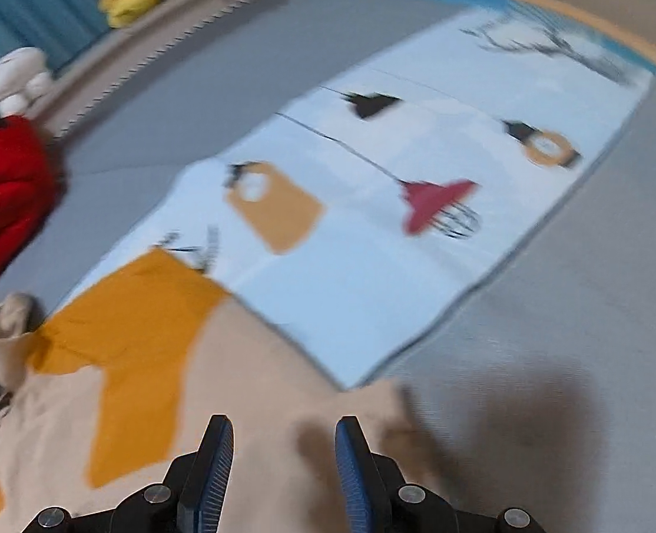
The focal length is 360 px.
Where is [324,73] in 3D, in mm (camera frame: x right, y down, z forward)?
(3, -247, 417)

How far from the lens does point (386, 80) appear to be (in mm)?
369

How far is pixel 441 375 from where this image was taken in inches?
7.47

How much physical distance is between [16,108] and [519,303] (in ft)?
3.959

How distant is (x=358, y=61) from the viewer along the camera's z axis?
16.23 inches

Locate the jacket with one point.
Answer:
(56, 443)

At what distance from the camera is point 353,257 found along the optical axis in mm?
252

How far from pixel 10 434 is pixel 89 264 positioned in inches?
8.95

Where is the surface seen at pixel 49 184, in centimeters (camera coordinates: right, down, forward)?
(-49.6, -17.8, 51.3)

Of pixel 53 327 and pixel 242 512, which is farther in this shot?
pixel 53 327

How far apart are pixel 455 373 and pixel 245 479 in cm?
12.9

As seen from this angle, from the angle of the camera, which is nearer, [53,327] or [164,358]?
[164,358]

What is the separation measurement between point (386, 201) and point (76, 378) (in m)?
0.310

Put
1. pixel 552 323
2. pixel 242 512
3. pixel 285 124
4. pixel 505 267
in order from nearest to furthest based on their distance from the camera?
pixel 242 512, pixel 552 323, pixel 505 267, pixel 285 124

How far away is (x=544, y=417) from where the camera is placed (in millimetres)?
158

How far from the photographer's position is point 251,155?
1.179 feet

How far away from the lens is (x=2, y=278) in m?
0.480

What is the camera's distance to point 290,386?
0.191 meters
